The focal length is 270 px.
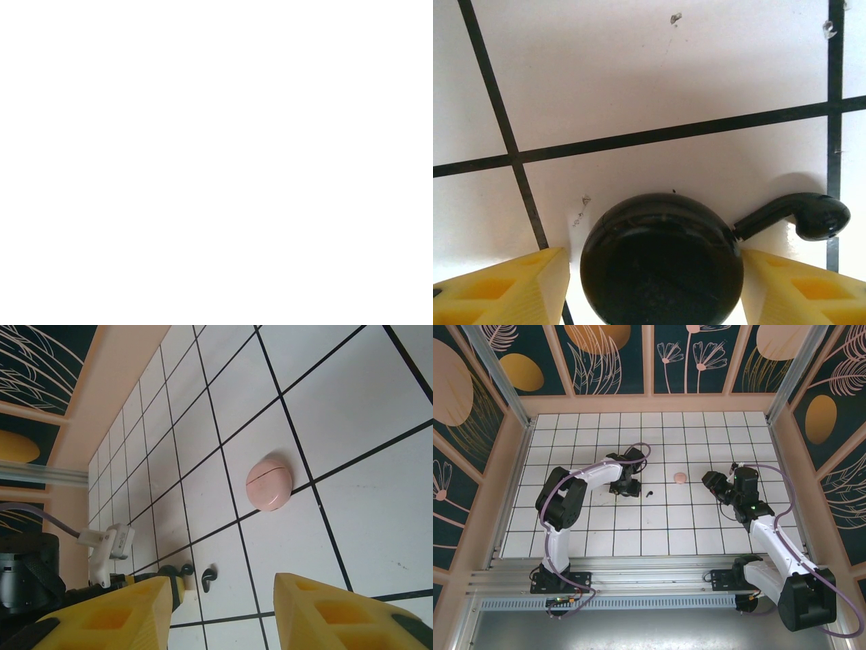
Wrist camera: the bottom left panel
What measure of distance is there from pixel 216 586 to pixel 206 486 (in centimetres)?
12.7

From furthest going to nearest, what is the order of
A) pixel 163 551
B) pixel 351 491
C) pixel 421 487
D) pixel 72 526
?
pixel 72 526 → pixel 163 551 → pixel 351 491 → pixel 421 487

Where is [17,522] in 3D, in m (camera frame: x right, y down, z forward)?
(-0.563, 0.098, 0.755)

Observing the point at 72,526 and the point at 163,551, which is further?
the point at 72,526

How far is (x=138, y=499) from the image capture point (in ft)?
1.738

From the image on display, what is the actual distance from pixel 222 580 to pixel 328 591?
257 mm

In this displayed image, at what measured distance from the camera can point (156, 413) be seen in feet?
1.663

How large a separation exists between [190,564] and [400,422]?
28.7 centimetres

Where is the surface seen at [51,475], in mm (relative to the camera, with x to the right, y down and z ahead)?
(-520, -38, 846)

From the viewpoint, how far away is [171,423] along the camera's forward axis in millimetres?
457

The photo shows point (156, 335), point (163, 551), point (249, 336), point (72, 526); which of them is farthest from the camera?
point (72, 526)

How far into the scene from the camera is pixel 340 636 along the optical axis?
0.182 feet

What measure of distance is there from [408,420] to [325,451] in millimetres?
63

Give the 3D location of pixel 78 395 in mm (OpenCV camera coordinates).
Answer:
(-315, -208, 611)

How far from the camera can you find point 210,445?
14.34 inches

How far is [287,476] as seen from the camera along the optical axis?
24.7 cm

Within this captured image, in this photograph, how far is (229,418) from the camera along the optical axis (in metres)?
0.339

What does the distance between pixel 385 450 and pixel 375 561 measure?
81mm

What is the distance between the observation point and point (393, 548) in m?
0.185

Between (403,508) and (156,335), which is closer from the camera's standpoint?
(403,508)

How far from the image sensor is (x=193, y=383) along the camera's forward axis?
1.361 feet

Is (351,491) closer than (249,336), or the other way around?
(351,491)

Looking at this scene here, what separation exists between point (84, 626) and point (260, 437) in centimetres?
26.0
